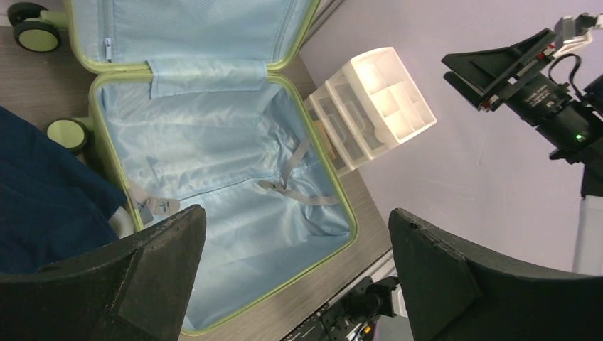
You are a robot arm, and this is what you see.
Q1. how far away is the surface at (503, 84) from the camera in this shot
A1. 409 millimetres

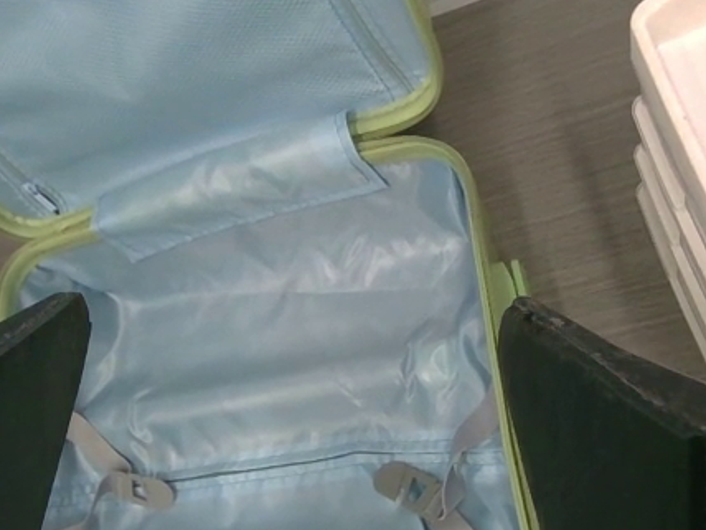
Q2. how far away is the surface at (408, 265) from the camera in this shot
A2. 595 millimetres

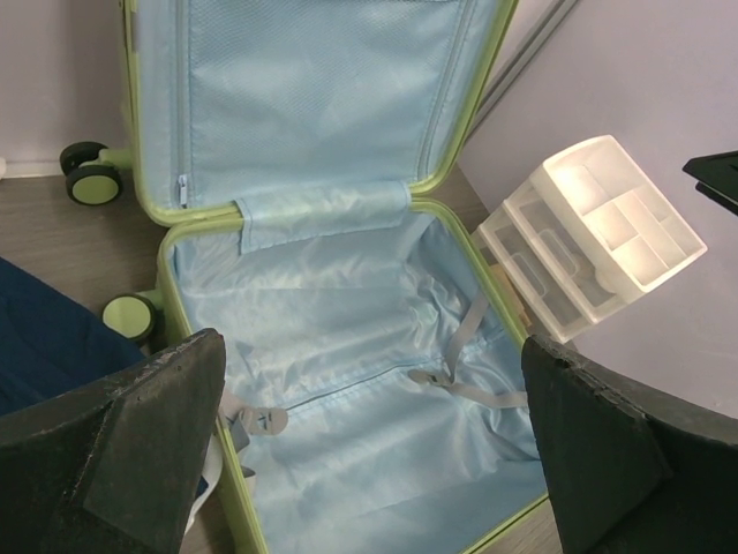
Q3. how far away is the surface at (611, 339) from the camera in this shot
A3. 885 millimetres

